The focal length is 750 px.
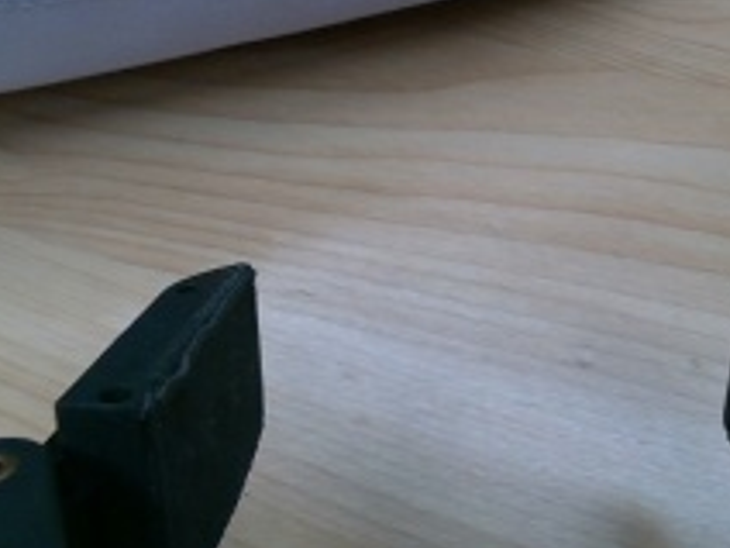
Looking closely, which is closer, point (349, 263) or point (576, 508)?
point (576, 508)

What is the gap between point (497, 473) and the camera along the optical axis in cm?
12.3

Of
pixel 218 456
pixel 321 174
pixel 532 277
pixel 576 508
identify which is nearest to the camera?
pixel 218 456

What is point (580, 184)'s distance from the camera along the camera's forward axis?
6.13 inches

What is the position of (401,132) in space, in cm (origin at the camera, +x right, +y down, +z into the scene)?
(0.9, -3.2, 16.9)

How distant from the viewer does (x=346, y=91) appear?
0.178m

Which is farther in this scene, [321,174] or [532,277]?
[321,174]

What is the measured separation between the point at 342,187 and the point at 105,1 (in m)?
0.060

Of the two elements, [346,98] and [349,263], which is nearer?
[349,263]

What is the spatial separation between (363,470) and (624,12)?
0.435 feet

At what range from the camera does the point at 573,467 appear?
4.82 inches

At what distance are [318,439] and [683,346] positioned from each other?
0.068 meters

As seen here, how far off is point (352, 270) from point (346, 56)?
0.206 feet

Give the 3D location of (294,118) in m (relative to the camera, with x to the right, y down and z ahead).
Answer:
(-0.016, -0.035, 0.175)

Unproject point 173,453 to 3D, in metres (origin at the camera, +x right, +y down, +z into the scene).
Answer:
(-0.018, 0.017, 0.073)

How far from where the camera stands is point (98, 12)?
15.8 centimetres

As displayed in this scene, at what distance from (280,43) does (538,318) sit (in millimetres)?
99

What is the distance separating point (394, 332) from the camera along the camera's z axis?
5.54 inches

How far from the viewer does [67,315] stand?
0.151 metres

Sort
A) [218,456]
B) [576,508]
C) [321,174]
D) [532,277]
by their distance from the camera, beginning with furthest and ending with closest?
[321,174] → [532,277] → [576,508] → [218,456]

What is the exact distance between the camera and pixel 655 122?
163mm

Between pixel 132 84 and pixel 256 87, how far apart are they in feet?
0.100

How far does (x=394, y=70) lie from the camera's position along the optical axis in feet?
0.592
